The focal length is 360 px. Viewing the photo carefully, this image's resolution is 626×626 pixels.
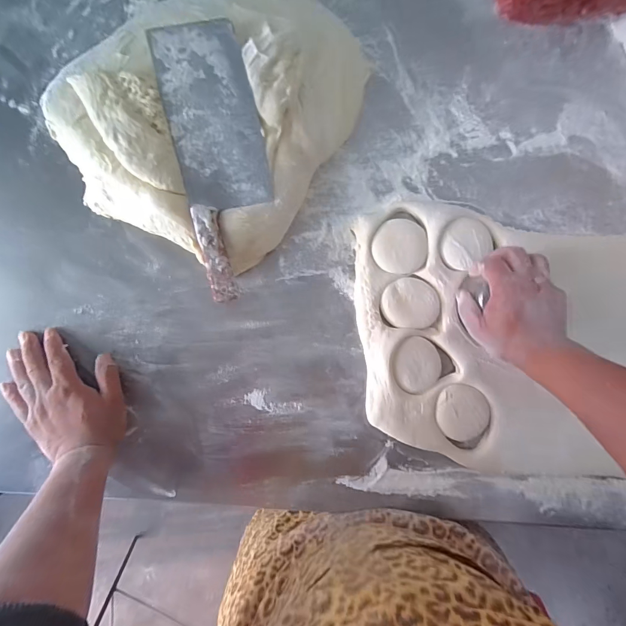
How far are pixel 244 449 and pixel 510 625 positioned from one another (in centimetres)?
32.5

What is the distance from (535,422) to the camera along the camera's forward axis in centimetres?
48.9

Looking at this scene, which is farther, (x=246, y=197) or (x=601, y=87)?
(x=601, y=87)

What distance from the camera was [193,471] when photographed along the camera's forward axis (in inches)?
18.75

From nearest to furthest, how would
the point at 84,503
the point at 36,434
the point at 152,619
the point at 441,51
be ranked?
the point at 84,503, the point at 36,434, the point at 441,51, the point at 152,619

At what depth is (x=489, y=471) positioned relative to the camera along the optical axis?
493 millimetres

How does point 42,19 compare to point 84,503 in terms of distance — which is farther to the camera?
point 42,19

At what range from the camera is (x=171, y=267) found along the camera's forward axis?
0.476 meters

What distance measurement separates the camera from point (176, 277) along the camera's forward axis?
1.569ft

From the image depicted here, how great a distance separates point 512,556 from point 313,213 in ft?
4.900

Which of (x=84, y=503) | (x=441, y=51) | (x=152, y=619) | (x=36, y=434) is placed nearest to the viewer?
(x=84, y=503)

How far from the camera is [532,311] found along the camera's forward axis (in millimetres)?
401

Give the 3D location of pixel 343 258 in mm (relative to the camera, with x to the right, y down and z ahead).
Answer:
(42, -74, 492)

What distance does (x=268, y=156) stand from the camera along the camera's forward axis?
437mm

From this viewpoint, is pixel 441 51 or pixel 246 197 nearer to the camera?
pixel 246 197

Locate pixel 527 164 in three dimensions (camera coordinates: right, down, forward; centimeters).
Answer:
(30.5, -21.1, 50.9)

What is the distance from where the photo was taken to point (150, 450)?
47.2 cm

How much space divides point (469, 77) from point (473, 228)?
0.714 ft

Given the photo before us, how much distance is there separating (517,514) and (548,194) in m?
0.463

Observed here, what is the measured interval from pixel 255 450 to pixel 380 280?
283 millimetres

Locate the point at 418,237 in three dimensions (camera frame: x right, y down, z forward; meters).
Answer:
(0.142, -0.102, 0.483)

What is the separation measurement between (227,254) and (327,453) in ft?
0.974

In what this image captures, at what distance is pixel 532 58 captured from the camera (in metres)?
0.511
